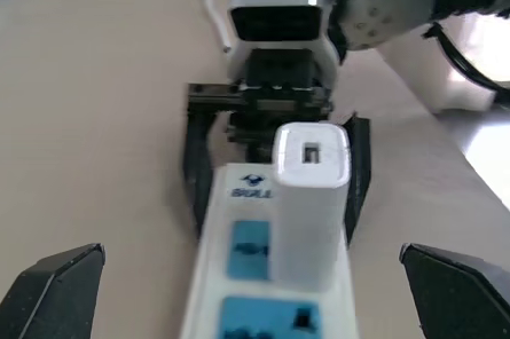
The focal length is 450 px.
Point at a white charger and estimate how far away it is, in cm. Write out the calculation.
Position in the image: (312, 160)
Endpoints: (307, 289), (313, 123)
Size in pixels = sqrt((313 - 307)^2 + (289 - 123)^2) = 166 px
True size: about 5.7 cm
Distance from the camera = focal length * true size / size in pixels = 450 * 5.7 / 166 = 15.5 cm
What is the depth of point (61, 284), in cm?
7.9
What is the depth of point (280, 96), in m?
0.230
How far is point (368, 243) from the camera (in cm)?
22.6
